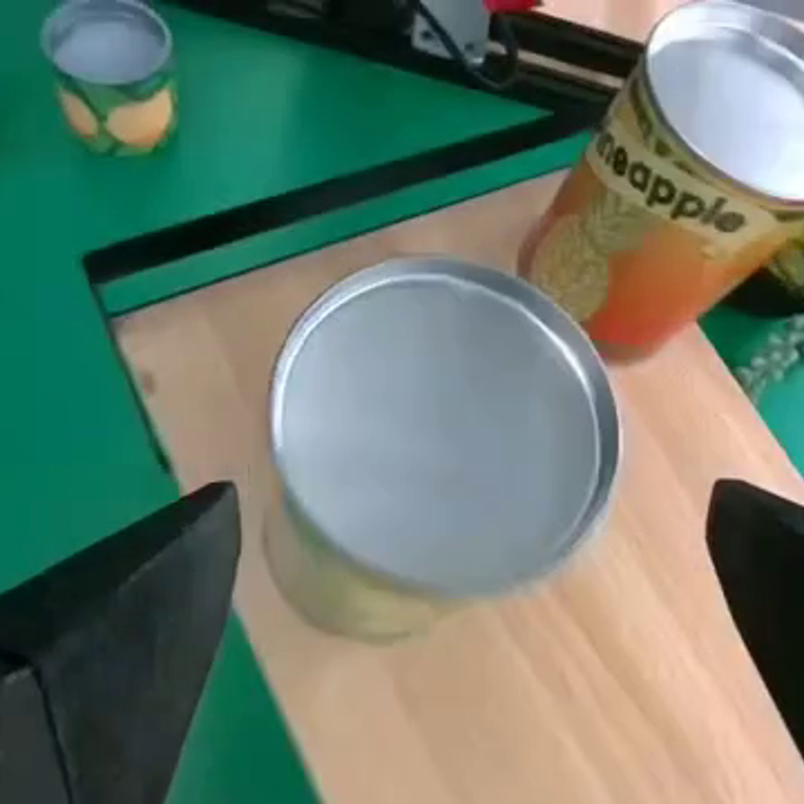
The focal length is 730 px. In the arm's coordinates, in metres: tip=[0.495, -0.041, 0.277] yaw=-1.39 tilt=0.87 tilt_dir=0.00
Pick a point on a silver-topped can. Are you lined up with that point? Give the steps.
Silver-topped can: at (441, 447)
Spot straight below the gripper: (455, 579)
Error right in the picture ≈ -0.003 m
Error up in the picture ≈ 0.027 m
Picture right, in the arm's axes = (cos(yaw), sin(yaw)) = (cos(-1.39), sin(-1.39)) = (0.180, -0.984)
Picture up, in the arm's axes = (-sin(yaw), cos(yaw)) = (0.984, 0.180)
Move = error right × picture right + error up × picture up = -0.003 × (0.180, -0.984) + 0.027 × (0.984, 0.180) = (0.026, 0.008) m
New position = tip + move = (0.495, -0.041) + (0.026, 0.008) = (0.521, -0.033) m
Distance to move = √(0.026² + 0.008²) = 0.027 m
Lined up (within 0.02 m)? 0.027 ≥ 0.02, so no
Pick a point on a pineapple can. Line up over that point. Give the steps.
Pineapple can: at (722, 155)
Spot straight below the gripper: (455, 579)
Error right in the picture ≈ 0.067 m
Error up in the picture ≈ 0.107 m
Picture right, in the arm's axes = (cos(yaw), sin(yaw)) = (cos(-1.39), sin(-1.39)) = (0.180, -0.984)
Picture up, in the arm's axes = (-sin(yaw), cos(yaw)) = (0.984, 0.180)
Move = error right × picture right + error up × picture up = 0.067 × (0.180, -0.984) + 0.107 × (0.984, 0.180) = (0.117, -0.047) m
New position = tip + move = (0.495, -0.041) + (0.117, -0.047) = (0.612, -0.088) m
Distance to move = √(0.117² + (-0.047)²) = 0.126 m
Lined up before moving (within 0.02 m)? 0.126 ≥ 0.02, so no
